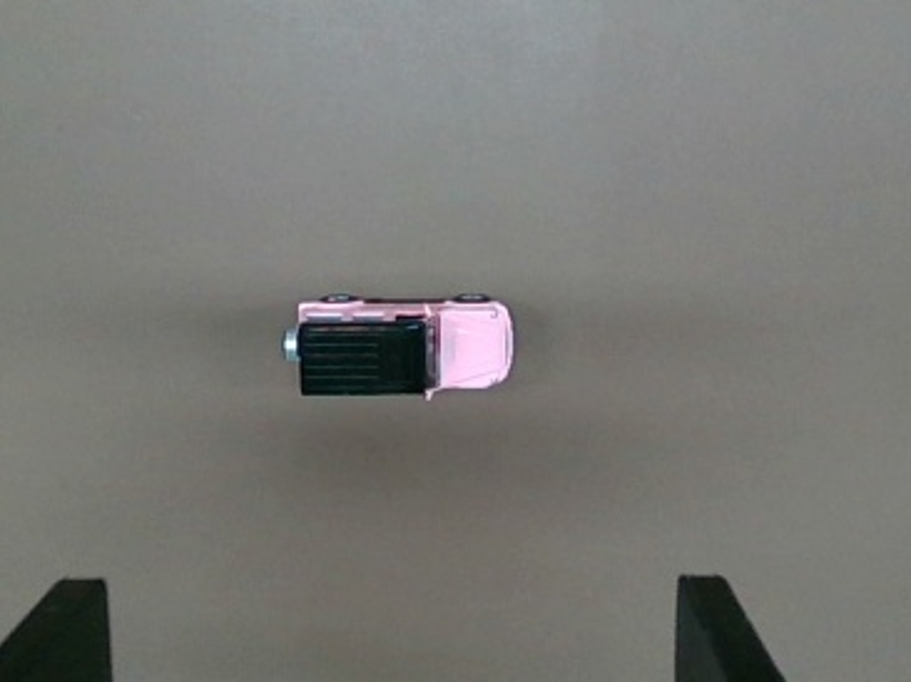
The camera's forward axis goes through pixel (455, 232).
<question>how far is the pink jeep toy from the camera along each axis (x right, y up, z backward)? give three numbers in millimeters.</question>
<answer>-58, -63, -538</answer>
